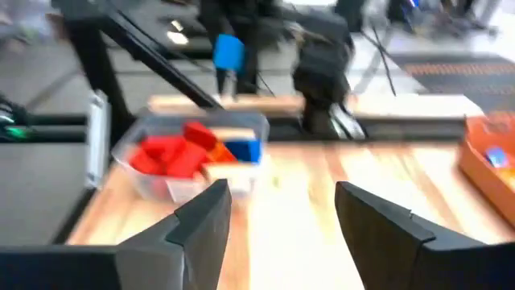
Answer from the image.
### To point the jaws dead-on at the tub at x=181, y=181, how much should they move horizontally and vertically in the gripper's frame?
4.6 inches left, 4.3 inches down

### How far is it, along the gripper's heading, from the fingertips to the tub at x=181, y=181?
8.3 inches

